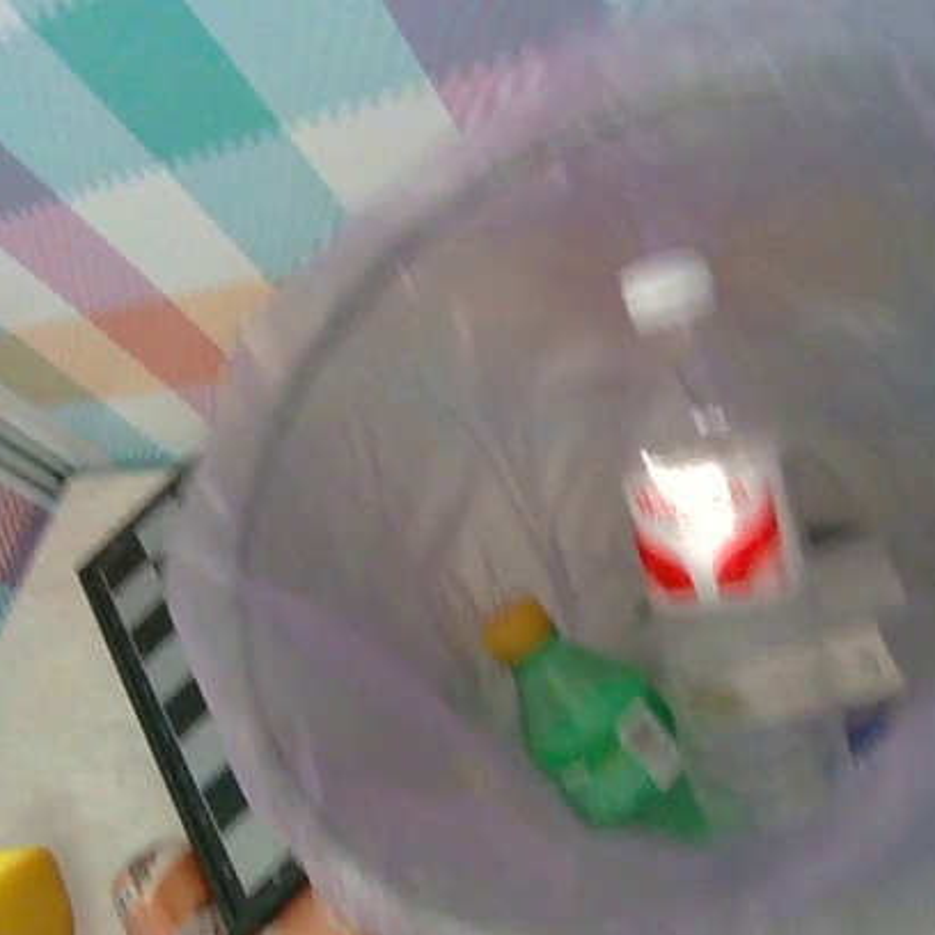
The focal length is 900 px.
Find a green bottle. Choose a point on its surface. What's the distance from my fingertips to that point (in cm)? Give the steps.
Where the fingertips would meet: at (514, 892), depth: about 9.3 cm
Green bottle: at (594, 723), depth: about 37.4 cm
Ahead = object depth - fingertip depth = 37.4 - 9.3 = 28.1 cm
Right of the fingertips: about 3.8 cm
Down from the fingertips: about 3.5 cm
Distance = sqrt(ahead^2 + right^2 + down^2) = sqrt(28.1^2 + 3.8^2 + 3.5^2) = 28.6 cm
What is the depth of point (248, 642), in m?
0.250
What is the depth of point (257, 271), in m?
0.549
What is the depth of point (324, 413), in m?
0.309
